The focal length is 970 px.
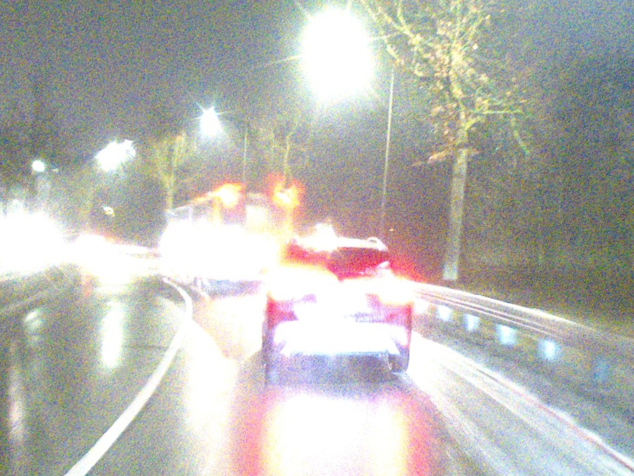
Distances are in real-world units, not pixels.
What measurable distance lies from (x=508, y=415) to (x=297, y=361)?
8.73 ft

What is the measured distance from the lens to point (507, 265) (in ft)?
101

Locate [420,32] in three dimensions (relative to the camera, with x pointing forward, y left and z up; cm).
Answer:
(1821, -195, 370)

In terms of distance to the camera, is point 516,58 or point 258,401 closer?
point 258,401

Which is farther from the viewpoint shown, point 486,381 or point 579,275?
point 579,275

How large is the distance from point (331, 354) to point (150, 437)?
3.06 meters

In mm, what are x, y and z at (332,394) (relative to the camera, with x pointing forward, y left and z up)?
(9976, -162, -1532)

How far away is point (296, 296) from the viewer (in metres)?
10.5

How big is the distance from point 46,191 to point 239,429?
35340mm

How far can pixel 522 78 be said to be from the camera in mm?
18798

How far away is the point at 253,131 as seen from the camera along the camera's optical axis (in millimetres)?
43652

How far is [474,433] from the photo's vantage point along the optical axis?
793cm

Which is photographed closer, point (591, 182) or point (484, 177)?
point (591, 182)

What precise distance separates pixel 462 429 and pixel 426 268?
286cm

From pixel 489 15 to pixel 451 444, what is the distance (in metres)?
12.9

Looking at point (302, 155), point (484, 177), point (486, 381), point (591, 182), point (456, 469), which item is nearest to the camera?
point (456, 469)

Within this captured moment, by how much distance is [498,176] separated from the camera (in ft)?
107

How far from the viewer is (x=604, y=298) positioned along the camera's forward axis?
1059 inches

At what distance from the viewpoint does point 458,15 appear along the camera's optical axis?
721 inches

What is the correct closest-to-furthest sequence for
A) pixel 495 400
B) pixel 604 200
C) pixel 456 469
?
1. pixel 456 469
2. pixel 495 400
3. pixel 604 200

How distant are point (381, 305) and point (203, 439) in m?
3.40

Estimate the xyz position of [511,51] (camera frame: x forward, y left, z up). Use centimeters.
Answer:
(2136, -432, 395)

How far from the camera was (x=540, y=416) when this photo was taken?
8.77 meters
